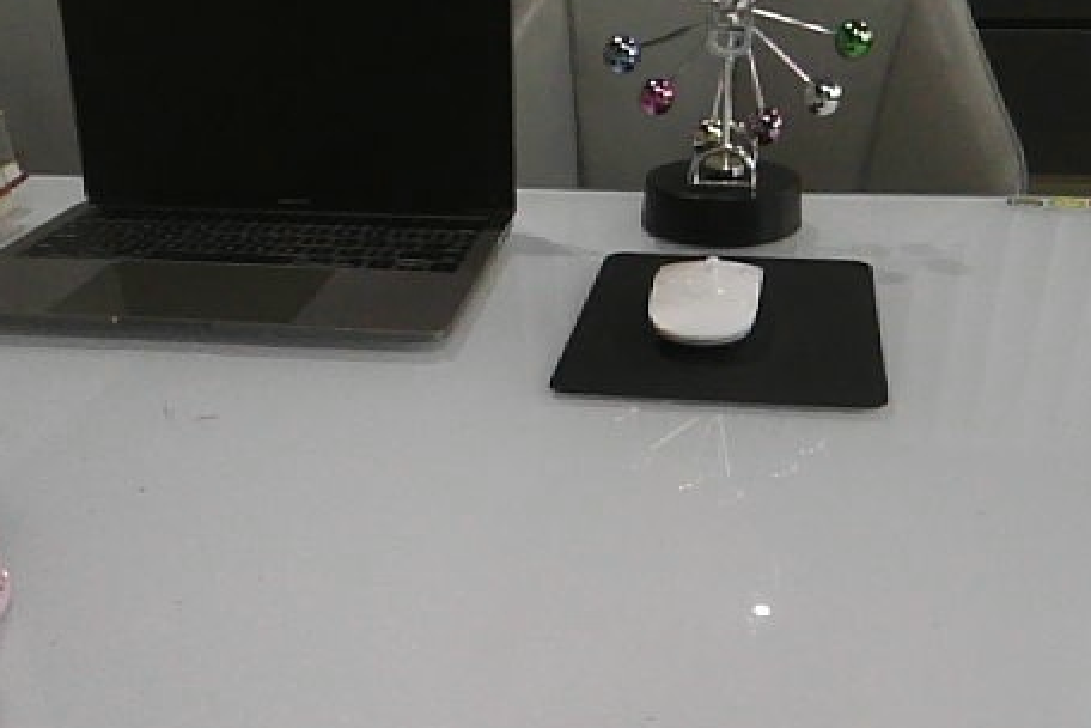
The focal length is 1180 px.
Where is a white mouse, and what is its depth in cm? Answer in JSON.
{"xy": [706, 295], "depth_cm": 62.0}
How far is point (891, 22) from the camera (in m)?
0.957
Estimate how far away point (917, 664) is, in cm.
39.5
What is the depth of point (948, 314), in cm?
65.8
